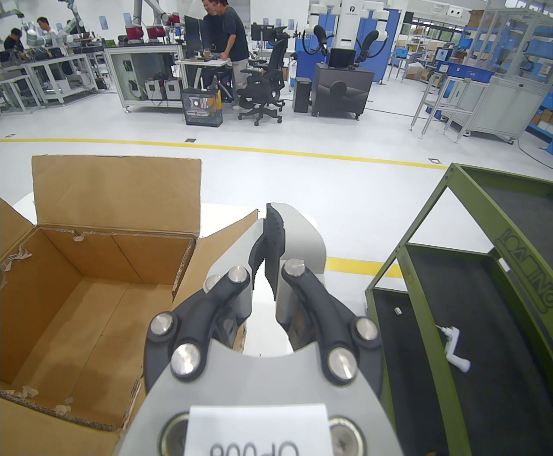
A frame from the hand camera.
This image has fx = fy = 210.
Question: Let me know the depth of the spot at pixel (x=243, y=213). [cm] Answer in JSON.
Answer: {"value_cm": 61.2}

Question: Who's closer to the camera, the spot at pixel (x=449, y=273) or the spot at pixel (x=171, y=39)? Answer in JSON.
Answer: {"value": "spot at pixel (x=449, y=273)"}

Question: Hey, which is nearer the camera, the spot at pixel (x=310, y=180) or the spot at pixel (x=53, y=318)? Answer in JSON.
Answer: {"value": "spot at pixel (x=53, y=318)"}

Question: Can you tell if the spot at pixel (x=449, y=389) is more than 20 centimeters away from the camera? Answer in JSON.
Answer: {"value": true}

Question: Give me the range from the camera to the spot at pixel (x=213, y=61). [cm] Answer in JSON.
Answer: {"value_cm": 258.1}

